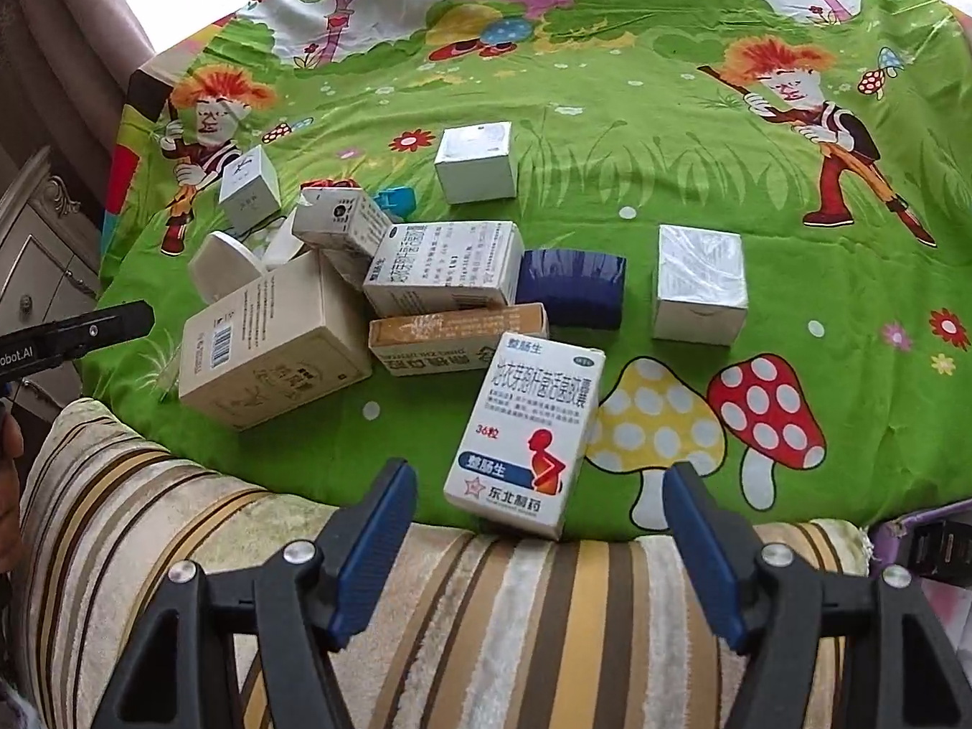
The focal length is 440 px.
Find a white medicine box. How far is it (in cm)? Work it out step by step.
Location: (526, 432)
Endpoints: (498, 522), (557, 342)
Size in the image = √((557 - 498)² + (522 - 342)²) = 189 px
Physical size ≈ 6.8 cm
Distance from the camera = focal length · physical size / size in the image = 440 · 6.8 / 189 = 15.8 cm
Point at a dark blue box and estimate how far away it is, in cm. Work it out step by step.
Location: (571, 286)
Endpoints: (566, 327), (573, 249)
Size in the image = √((573 - 566)² + (327 - 249)²) = 78 px
Physical size ≈ 3.7 cm
Distance from the camera = focal length · physical size / size in the image = 440 · 3.7 / 78 = 20.9 cm
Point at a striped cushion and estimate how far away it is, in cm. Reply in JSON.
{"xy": [519, 656], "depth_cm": 9.6}
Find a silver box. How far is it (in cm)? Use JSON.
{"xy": [699, 283], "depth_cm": 17.7}
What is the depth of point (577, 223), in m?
0.246
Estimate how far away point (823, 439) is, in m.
0.169
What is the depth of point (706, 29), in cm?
34.0
